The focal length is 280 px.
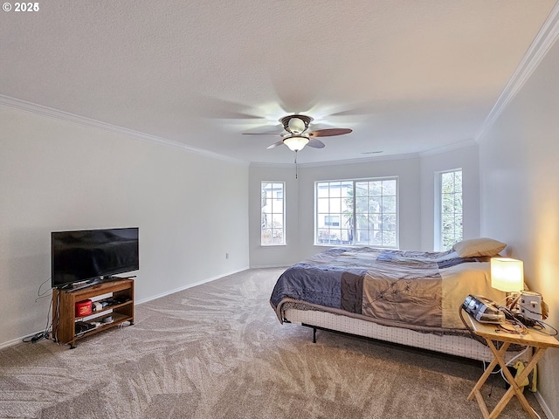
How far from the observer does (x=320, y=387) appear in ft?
7.37

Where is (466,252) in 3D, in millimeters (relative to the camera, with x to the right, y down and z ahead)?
(1910, 441, 2883)

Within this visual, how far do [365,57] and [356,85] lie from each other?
48cm

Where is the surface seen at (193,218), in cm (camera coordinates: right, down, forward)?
(-156, 17, 513)

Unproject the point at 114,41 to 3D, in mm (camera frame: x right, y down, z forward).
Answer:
(-1091, -1114, 1873)

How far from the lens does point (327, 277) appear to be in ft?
9.69

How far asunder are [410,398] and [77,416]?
2.36 m

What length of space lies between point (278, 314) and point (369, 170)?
13.6ft

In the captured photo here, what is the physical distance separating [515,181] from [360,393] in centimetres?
234

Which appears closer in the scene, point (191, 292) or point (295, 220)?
point (191, 292)

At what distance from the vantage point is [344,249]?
457 centimetres

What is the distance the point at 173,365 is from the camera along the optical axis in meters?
2.56

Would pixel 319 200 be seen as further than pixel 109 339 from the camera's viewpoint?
Yes

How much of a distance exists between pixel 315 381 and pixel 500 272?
163cm

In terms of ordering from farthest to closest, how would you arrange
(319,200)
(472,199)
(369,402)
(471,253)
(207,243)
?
(319,200) > (207,243) > (472,199) > (471,253) > (369,402)

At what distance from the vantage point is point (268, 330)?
331cm

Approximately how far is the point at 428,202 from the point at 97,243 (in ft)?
17.9

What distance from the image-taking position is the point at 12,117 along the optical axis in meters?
2.91

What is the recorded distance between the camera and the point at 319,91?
2645mm

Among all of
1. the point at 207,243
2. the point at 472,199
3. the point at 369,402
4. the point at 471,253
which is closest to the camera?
the point at 369,402

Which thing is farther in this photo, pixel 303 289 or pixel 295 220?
pixel 295 220

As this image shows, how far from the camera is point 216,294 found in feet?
15.2

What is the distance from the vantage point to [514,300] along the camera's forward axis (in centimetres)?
205
